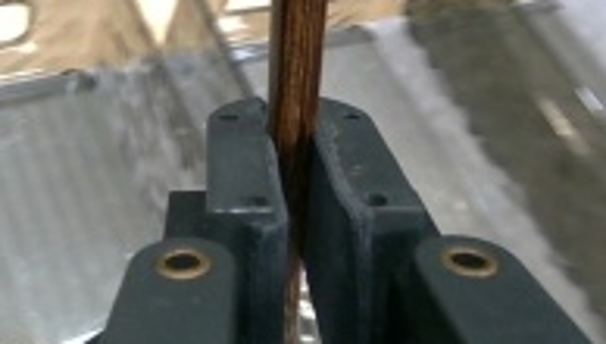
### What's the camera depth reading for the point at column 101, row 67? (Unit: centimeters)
About 32.5 centimetres.

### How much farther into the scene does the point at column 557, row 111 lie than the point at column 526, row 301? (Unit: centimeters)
The point at column 557, row 111 sits 28.9 centimetres further back.

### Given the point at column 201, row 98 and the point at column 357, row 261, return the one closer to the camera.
The point at column 357, row 261 is nearer.

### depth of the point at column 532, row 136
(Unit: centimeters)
I'd estimate 37.3 centimetres.

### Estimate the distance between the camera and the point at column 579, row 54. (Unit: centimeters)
Its depth is about 51.3 centimetres.

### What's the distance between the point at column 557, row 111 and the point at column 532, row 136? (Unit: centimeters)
Somewhere around 2.2 centimetres.

